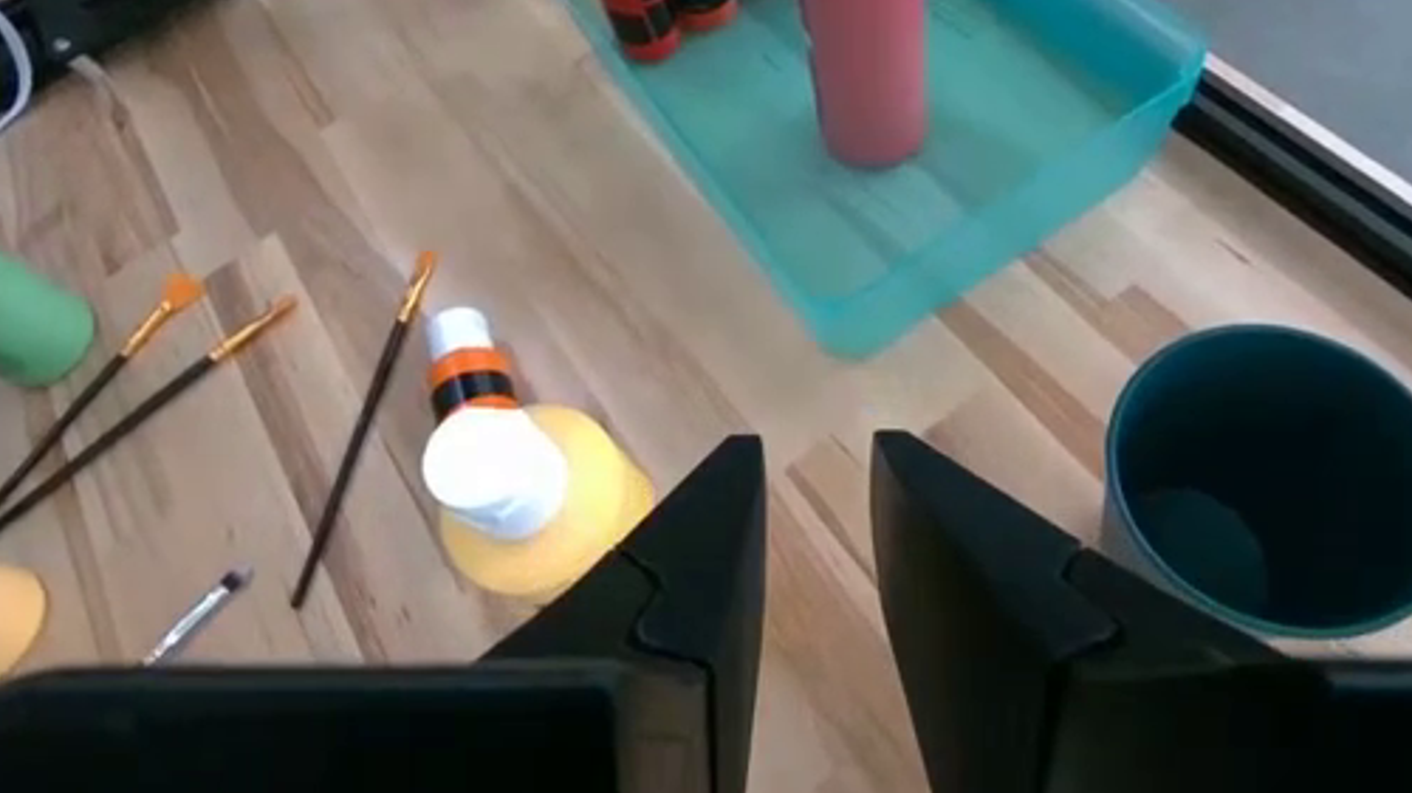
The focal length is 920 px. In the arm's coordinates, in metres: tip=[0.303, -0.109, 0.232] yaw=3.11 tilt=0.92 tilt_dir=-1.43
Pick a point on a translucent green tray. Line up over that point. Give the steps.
Translucent green tray: pixel (1060, 55)
Where the gripper would land: (939, 719)
Offset right in the picture ≈ 0.086 m
Offset up in the picture ≈ 0.277 m
Picture right, in the arm's axes = (cos(yaw), sin(yaw)) = (cos(3.11), sin(3.11)) = (-1.000, 0.032)
Picture up, in the arm's axes = (-sin(yaw), cos(yaw)) = (-0.032, -1.000)
Move = offset right × picture right + offset up × picture up = 0.086 × (-1.000, 0.032) + 0.277 × (-0.032, -1.000) = (-0.095, -0.274) m
New position = tip + move = (0.303, -0.109) + (-0.095, -0.274) = (0.208, -0.383) m
Distance to move = √((-0.095)² + (-0.274)²) = 0.290 m
Lined up to begin with (within 0.02 m)? 0.290 ≥ 0.02, so no
